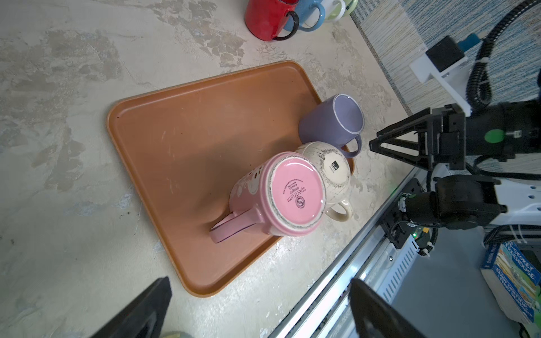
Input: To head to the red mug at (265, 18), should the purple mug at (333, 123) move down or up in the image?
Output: up
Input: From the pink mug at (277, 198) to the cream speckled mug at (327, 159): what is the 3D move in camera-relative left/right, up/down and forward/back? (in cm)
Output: 8.0 centimetres to the right, 4.0 centimetres up and 7.8 centimetres forward
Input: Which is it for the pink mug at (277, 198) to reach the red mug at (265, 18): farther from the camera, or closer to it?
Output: farther
